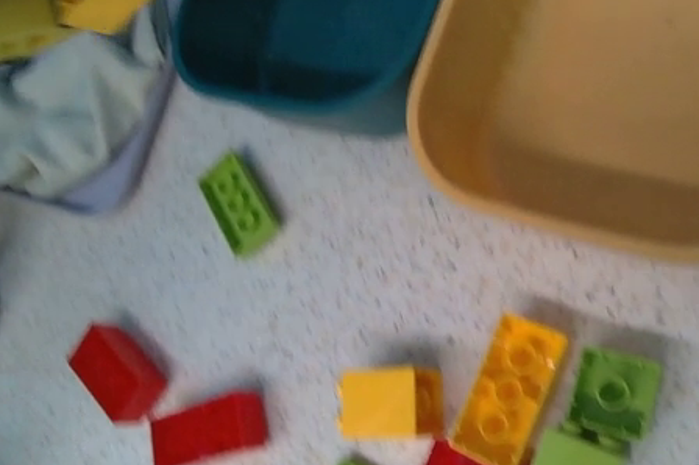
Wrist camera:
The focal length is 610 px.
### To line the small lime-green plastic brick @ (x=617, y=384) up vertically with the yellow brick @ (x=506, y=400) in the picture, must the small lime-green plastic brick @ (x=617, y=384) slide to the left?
yes

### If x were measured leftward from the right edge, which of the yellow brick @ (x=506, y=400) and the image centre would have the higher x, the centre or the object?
the centre

